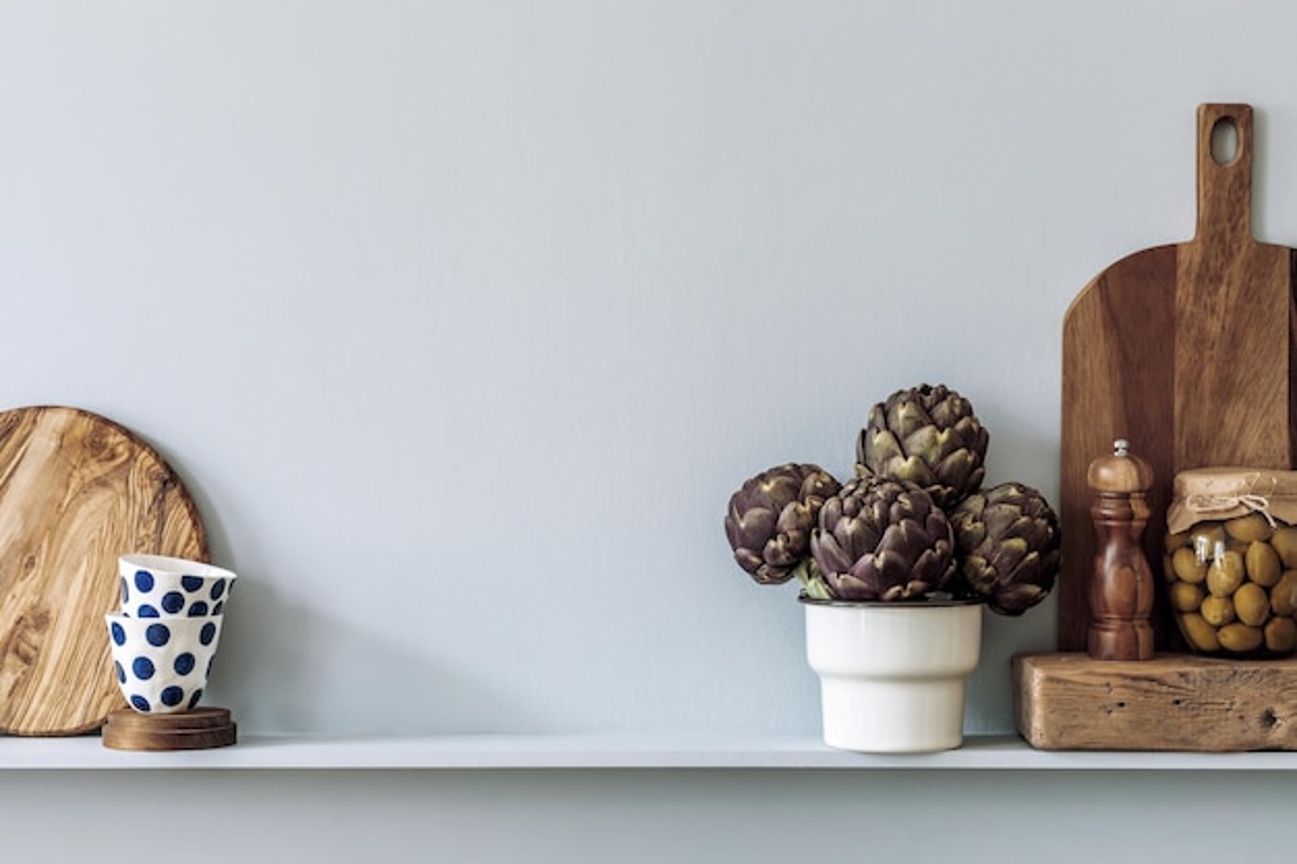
(1) how far the white ceramic cup near (173,587) from the round wooden coaster near (170,730)
In m, please.
Solution: 0.11
(2) Would the wooden pepper mill near (1119,558) be more than 2.7m from the camera in this shot?
Solution: no
(3) Tell me if the spot at pixel (753,90) is beyond 5m from the camera.
Solution: no
(4) Tell me the distance between the wooden pepper mill near (1119,558) and the white ceramic planter near (894,672). In m, please.
Solution: 0.20
(5) Say the depth of the spot at pixel (471,454). In m, please.
Solution: 2.03
